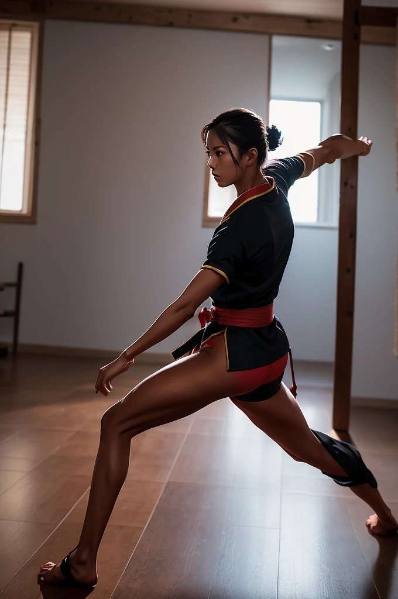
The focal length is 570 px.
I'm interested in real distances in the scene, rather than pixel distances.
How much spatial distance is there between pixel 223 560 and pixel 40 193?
14.6 ft

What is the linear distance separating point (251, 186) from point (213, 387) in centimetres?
53

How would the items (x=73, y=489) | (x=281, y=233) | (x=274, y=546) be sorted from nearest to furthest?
(x=281, y=233)
(x=274, y=546)
(x=73, y=489)

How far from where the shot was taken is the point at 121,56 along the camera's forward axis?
532cm

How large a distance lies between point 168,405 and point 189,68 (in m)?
4.56

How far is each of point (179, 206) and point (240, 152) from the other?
157 inches

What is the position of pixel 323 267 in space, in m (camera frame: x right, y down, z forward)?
(1.19, -0.31, 5.50)

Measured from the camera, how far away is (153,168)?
5340mm

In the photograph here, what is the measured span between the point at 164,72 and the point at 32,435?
3.75 m

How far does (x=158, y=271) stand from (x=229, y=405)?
1.96 meters

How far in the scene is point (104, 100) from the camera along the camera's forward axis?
5.35 meters

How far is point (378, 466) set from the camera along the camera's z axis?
8.47 ft

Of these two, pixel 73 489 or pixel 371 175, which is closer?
pixel 73 489

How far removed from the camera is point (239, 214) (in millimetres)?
1392

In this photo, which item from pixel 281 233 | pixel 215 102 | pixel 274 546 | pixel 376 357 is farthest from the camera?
pixel 215 102

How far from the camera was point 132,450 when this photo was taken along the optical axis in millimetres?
2705

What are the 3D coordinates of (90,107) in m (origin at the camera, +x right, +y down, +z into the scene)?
(-1.02, -1.79, 5.36)

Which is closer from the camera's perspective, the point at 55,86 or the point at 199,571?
the point at 199,571

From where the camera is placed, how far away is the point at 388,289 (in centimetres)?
380

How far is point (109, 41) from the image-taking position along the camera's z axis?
5320 millimetres

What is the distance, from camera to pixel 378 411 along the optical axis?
367 cm

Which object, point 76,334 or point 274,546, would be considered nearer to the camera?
point 274,546

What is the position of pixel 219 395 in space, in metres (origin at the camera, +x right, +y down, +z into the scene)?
(0.05, 0.24, 1.44)
